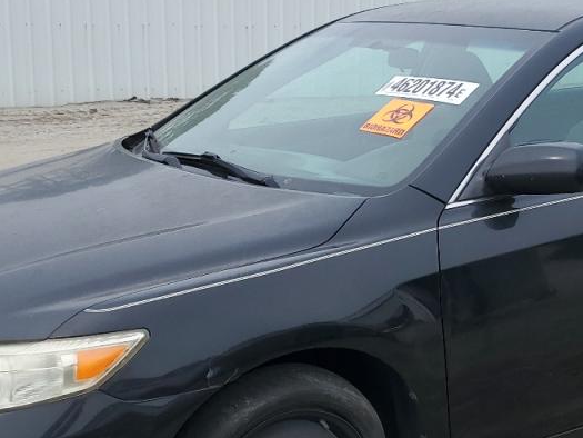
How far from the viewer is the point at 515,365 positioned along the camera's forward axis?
3.62 metres

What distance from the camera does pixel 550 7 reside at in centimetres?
433

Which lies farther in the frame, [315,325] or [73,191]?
[73,191]

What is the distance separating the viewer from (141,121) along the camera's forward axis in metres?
14.8

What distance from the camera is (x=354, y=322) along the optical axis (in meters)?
3.30

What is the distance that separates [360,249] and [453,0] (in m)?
1.77

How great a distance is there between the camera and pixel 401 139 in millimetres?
3792

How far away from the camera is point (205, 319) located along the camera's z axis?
3.10 metres

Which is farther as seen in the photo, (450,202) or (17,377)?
(450,202)

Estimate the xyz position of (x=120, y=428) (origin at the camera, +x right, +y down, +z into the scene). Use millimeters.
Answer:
(-420, 516, 2970)

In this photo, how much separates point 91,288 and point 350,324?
0.70m

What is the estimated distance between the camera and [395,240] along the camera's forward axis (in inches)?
135

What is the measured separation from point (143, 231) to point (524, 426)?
4.38 feet

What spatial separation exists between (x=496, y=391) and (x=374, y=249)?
63 cm

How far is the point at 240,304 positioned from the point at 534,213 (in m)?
1.04

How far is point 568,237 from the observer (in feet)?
12.1

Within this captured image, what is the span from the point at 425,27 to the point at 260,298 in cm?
163

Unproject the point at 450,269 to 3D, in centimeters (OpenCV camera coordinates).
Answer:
(46, 15, 347)

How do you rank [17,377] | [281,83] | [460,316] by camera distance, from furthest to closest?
1. [281,83]
2. [460,316]
3. [17,377]

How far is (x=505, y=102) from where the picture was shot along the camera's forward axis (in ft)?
12.3

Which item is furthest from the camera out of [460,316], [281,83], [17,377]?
[281,83]

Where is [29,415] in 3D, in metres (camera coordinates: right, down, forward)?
(-0.62, 0.47, 2.90)
